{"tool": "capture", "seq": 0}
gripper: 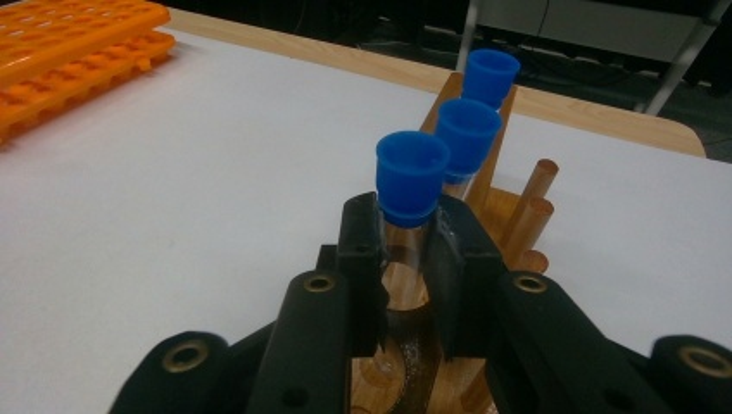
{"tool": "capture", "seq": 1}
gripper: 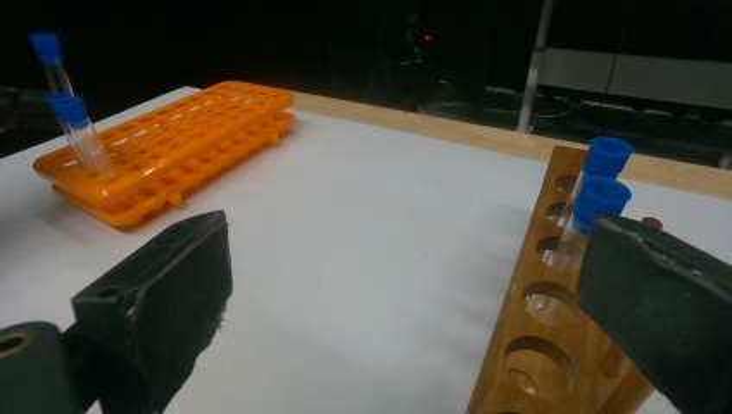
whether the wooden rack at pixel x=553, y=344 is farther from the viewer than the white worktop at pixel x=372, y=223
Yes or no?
no
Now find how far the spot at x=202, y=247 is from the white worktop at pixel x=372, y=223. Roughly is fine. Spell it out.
twenty-five centimetres
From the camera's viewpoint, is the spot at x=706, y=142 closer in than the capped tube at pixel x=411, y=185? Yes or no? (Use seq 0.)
no
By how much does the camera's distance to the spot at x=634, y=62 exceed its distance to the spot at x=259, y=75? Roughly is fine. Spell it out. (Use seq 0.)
one hundred thirty-four centimetres
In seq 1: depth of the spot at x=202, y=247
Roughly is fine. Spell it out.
eight centimetres
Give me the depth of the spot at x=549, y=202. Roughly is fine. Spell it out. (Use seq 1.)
nineteen centimetres
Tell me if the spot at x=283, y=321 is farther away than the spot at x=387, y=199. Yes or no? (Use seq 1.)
no
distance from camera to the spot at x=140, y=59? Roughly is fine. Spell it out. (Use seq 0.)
thirty-five centimetres
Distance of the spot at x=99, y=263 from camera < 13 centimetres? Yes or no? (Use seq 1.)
no
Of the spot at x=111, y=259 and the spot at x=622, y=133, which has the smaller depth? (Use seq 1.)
the spot at x=111, y=259
